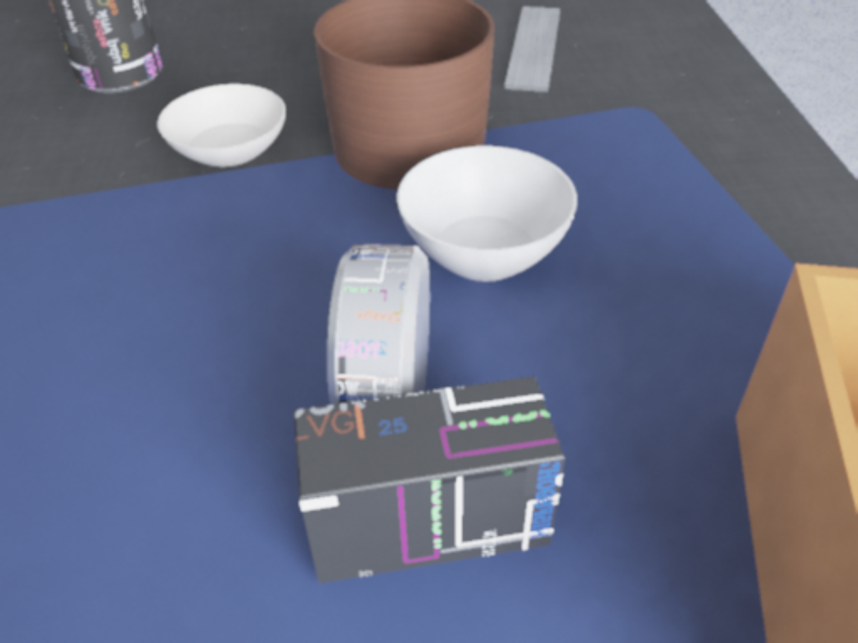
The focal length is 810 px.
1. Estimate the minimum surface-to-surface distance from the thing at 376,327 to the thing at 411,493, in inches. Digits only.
0.2
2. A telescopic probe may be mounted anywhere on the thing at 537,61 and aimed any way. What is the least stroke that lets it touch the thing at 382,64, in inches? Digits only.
2.2
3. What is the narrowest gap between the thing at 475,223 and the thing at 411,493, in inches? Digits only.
4.0
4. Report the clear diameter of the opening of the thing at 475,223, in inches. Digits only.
3.7
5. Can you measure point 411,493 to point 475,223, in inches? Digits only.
8.9
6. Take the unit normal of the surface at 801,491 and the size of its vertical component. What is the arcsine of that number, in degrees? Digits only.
0
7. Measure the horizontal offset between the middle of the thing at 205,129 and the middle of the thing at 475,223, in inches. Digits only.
8.3
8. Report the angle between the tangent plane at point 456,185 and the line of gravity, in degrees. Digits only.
30
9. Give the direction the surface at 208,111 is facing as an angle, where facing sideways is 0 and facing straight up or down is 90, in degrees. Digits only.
39
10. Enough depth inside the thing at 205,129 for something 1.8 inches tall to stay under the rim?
no
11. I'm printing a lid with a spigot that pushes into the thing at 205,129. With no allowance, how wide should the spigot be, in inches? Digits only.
3.2
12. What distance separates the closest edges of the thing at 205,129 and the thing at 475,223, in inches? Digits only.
4.7
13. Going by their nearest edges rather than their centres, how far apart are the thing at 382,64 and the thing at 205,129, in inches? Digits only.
1.2
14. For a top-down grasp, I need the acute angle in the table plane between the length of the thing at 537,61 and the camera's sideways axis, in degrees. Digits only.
80
